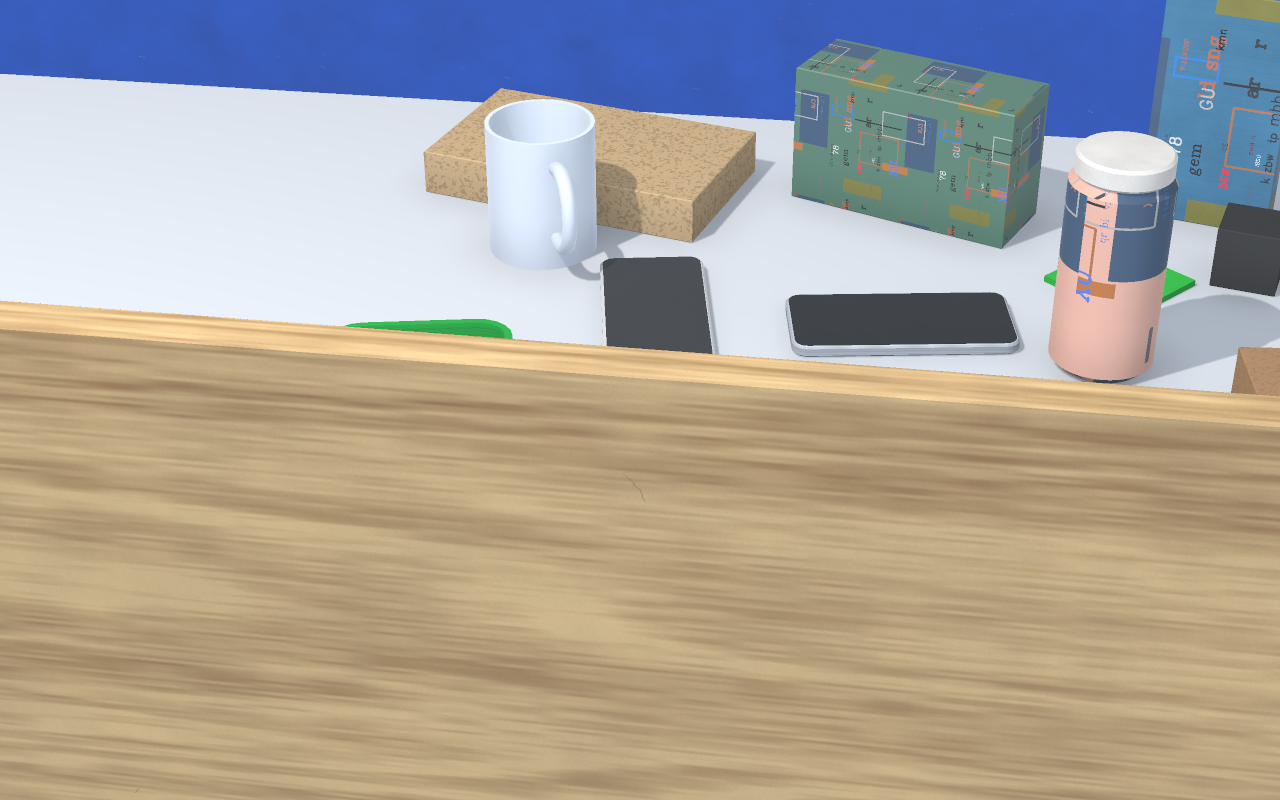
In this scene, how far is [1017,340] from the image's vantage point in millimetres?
1341

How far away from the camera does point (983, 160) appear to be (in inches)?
56.66

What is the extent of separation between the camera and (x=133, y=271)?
4.736ft

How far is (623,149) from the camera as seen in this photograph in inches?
60.26

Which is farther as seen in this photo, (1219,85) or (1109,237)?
(1219,85)

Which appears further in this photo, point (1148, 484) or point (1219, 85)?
point (1219, 85)

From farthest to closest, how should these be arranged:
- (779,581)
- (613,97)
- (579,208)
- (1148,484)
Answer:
(613,97), (579,208), (779,581), (1148,484)

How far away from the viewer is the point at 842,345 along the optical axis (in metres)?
1.336

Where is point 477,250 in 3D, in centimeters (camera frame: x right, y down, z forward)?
(-11.5, -10.6, 146.8)

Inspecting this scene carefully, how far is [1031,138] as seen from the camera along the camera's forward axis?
1.455 metres

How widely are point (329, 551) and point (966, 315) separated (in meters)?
0.685

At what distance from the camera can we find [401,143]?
1.621 meters

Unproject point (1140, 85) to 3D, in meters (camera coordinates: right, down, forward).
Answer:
(0.424, -0.266, 1.754)

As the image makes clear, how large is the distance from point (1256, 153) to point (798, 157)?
1.060 feet

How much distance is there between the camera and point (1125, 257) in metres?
1.256

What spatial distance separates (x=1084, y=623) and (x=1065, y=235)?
0.574m

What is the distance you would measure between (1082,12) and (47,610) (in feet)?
3.822
